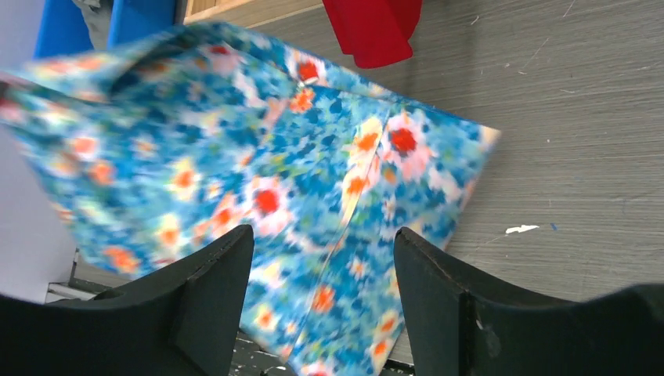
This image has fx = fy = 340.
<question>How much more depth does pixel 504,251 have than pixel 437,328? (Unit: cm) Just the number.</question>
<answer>24.3</answer>
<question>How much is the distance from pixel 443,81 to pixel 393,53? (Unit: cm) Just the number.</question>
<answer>19.8</answer>
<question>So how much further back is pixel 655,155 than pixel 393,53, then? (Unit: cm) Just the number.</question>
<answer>6.5</answer>
